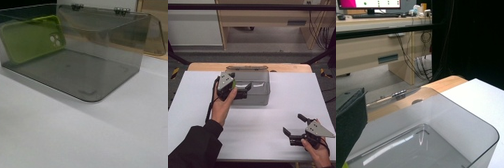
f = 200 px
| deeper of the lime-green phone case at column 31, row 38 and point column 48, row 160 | lime-green phone case at column 31, row 38 |
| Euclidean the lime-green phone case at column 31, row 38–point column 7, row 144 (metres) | 0.16 |
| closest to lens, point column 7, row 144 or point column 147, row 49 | point column 7, row 144 |
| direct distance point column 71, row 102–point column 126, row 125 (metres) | 0.08 |
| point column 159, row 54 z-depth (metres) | 0.47 |
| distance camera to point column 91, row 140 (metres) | 0.22 |
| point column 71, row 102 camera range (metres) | 0.28 |
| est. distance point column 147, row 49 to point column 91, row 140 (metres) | 0.32 |
